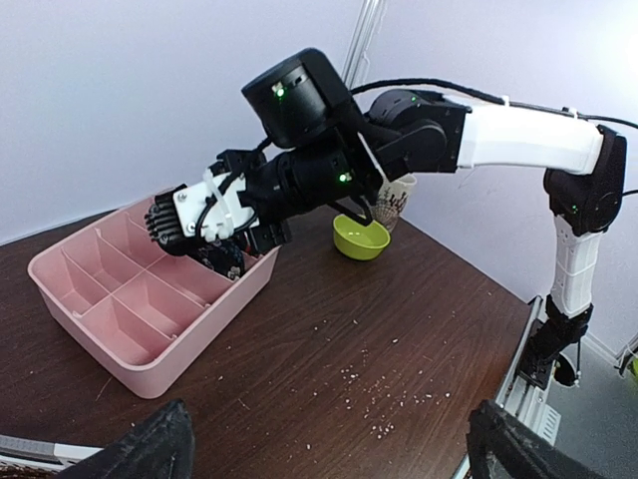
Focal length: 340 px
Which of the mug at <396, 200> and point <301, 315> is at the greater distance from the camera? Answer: the mug at <396, 200>
